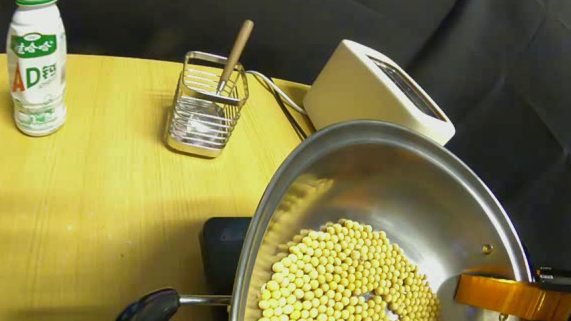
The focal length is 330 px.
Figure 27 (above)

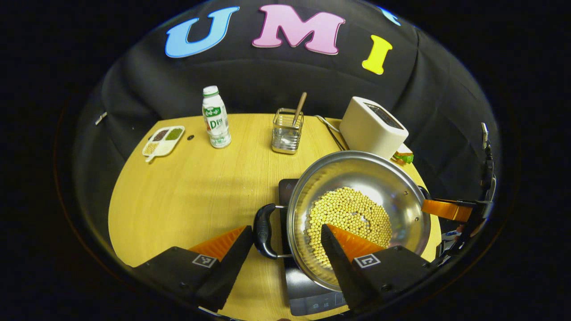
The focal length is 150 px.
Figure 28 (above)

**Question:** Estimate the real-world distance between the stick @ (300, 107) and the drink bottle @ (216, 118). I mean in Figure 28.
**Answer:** 0.228 m

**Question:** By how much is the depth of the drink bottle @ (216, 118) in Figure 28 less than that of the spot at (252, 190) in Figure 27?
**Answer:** 0.066 m

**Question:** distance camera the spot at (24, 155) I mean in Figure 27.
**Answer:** 0.260 m

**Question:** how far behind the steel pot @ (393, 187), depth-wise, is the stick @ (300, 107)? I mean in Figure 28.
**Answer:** 0.134 m

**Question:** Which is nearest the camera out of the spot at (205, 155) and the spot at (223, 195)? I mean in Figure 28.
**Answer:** The spot at (223, 195)

